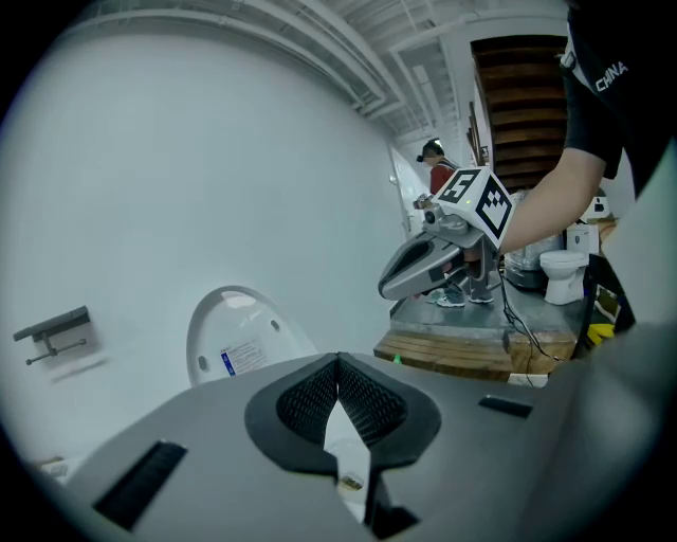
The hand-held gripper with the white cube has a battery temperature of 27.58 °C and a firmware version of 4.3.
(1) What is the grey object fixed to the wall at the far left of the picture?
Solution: It is a wall-mounted toilet paper holder with a small shelf on top.
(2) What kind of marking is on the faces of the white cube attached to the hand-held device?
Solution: Black-and-white square marker patterns
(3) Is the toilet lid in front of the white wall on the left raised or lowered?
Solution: Raised
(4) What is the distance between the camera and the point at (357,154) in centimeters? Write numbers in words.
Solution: One hundred twenty-six centimetres.
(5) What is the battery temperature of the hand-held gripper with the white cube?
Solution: The battery temperature of the hand-held gripper is 27.58 °C.
